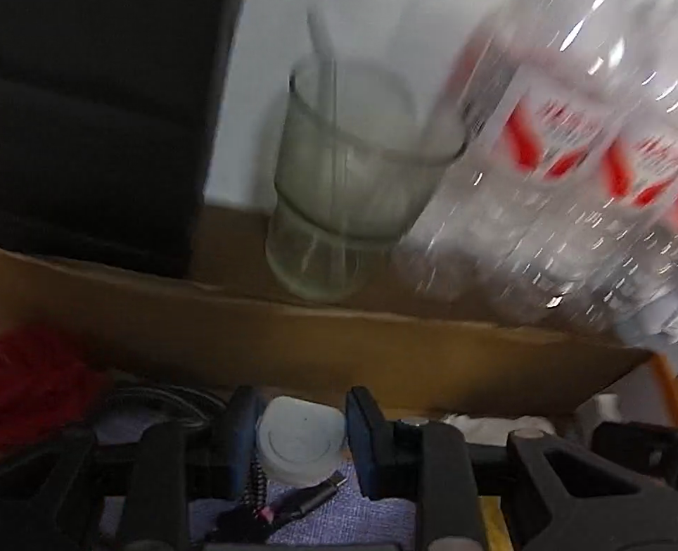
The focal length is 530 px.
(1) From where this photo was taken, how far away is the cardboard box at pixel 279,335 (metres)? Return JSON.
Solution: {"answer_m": 0.203}
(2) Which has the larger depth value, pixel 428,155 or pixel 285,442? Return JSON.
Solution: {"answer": "pixel 428,155"}
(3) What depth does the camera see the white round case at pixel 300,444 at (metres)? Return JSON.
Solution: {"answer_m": 0.129}
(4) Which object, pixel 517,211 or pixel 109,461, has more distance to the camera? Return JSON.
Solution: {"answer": "pixel 517,211"}
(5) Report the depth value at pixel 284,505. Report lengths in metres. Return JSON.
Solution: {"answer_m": 0.198}
